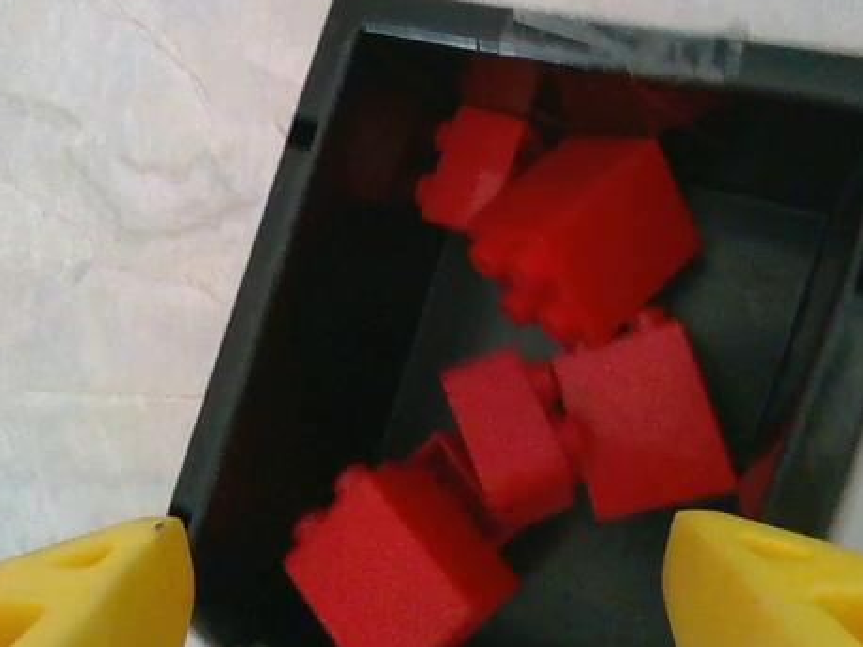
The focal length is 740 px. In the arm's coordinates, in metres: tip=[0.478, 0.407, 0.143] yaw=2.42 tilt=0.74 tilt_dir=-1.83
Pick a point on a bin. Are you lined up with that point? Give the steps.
Bin: pixel (262, 366)
Spot straight below the gripper: (556, 494)
Gap right in the image ≈ -0.056 m
Gap up in the image ≈ 0.028 m
Image right, in the arm's axes = (cos(yaw), sin(yaw)) = (cos(2.42), sin(2.42)) = (-0.751, 0.661)
Image up, in the arm's axes = (-sin(yaw), cos(yaw)) = (-0.661, -0.751)
Move = gap right · image right + gap up · image up = -0.056 · (-0.751, 0.661) + 0.028 · (-0.661, -0.751) = (0.024, -0.058) m
Goal = tip + move = (0.478, 0.407) + (0.024, -0.058) = (0.502, 0.349) m
Length of the move = √(0.024² + (-0.058)²) = 0.063 m
Lined up (within 0.02 m)? 0.063 ≥ 0.02, so no
